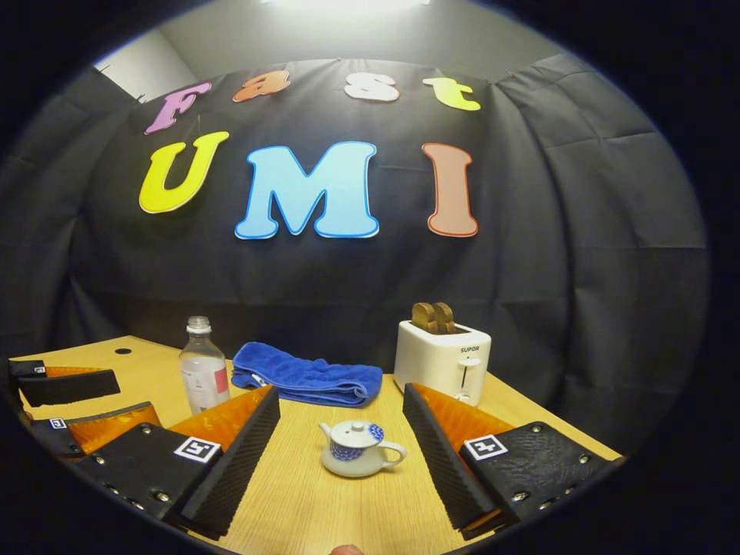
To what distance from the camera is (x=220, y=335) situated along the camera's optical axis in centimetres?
53.6

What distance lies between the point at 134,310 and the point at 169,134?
696 mm

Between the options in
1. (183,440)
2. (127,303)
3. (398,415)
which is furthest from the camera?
(127,303)

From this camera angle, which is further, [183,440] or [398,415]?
[398,415]

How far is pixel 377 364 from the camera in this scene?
1.932 feet

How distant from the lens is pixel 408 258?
1.946ft

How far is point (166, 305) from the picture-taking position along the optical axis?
510 millimetres

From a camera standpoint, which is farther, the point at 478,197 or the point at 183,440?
the point at 478,197

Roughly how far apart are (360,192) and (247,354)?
0.52 metres

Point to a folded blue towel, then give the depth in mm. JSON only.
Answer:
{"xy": [305, 375], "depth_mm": 468}

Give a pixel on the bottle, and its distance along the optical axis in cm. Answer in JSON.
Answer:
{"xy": [203, 377], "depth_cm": 19.1}

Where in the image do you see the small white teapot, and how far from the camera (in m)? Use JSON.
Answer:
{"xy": [358, 451], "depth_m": 0.199}

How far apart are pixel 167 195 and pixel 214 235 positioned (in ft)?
0.77

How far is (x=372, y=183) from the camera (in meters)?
0.58

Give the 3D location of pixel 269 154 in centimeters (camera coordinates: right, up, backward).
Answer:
(-26.2, 38.6, -55.5)

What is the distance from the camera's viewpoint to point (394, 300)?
59.1 centimetres

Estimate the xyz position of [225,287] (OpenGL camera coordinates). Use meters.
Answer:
(-0.354, -0.026, -0.531)

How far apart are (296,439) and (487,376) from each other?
19.25 inches

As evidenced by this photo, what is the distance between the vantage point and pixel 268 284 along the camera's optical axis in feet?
1.79

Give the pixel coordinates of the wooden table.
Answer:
(315,501)

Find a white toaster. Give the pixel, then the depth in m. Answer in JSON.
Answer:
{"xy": [443, 358], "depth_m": 0.357}

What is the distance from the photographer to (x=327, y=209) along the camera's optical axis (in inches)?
21.86
